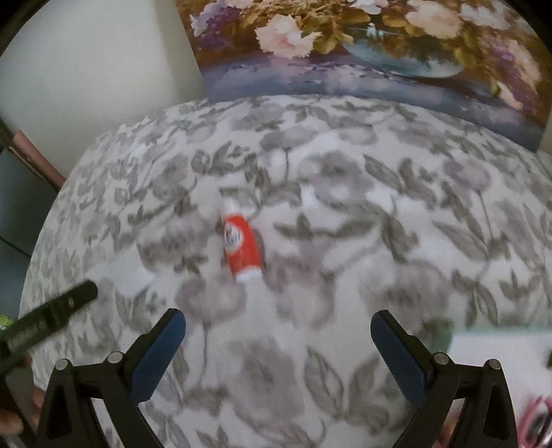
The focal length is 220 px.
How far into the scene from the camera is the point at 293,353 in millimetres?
140

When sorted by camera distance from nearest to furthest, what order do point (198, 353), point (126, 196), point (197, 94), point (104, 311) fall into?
point (198, 353)
point (104, 311)
point (126, 196)
point (197, 94)

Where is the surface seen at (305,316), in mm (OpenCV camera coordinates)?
(21, 67, 152)

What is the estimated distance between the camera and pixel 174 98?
41.3 cm

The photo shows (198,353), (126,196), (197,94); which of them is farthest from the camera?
(197,94)

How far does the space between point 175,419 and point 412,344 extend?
0.197 m

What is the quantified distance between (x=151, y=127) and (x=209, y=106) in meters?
0.136

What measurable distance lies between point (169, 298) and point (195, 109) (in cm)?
32.9

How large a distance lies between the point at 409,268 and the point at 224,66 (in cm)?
36.5

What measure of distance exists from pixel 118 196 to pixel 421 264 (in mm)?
395

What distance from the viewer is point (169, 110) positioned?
389 mm

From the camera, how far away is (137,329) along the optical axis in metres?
0.173

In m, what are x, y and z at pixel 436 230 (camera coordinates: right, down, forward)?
(0.139, 0.002, 0.157)

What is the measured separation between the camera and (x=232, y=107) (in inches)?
12.51

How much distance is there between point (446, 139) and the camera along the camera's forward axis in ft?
0.666

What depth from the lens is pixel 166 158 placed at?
0.292 m

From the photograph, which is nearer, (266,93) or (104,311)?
(104,311)

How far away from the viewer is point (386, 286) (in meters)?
0.147

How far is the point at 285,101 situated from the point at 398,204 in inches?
8.62

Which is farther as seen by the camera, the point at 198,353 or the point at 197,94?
the point at 197,94

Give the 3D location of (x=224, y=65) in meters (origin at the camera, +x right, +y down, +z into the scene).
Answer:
(-0.079, -0.254, 0.281)

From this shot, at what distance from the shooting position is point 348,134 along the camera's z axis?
0.758ft

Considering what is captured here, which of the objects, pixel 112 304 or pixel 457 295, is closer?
pixel 457 295
